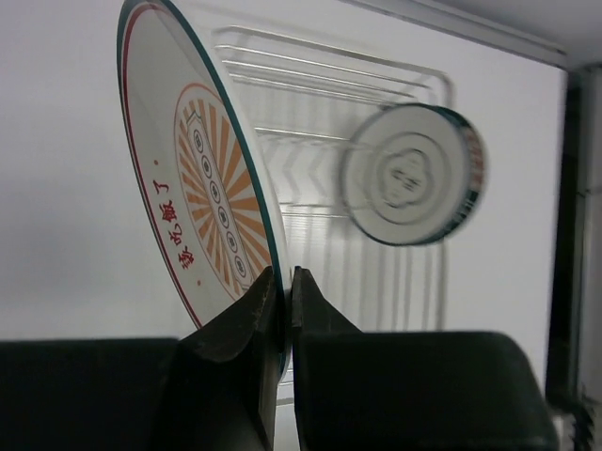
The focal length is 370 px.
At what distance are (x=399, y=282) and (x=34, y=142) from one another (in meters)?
0.516

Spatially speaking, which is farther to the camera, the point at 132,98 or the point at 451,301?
the point at 451,301

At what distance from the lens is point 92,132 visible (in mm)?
419

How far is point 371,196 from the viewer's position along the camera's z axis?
0.532 metres

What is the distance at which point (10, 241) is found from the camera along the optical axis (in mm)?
390

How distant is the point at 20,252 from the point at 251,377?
44.7 centimetres

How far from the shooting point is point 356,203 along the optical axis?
0.550 metres

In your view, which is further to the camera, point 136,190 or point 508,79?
point 508,79

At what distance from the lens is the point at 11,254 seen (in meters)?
0.391

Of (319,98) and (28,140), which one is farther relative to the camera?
(319,98)

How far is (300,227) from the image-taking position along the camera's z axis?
1.703ft

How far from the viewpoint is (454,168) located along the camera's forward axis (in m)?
0.431

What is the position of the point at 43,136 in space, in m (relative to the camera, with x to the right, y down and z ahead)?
(-0.287, -0.098, 0.401)

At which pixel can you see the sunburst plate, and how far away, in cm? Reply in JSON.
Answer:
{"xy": [202, 178], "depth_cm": 17.5}

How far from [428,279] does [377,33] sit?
0.396 meters

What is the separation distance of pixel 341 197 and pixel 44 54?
15.57 inches

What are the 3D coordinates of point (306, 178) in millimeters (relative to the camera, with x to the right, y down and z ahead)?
(2, -66, 519)

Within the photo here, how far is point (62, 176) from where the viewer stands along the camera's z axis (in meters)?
0.407
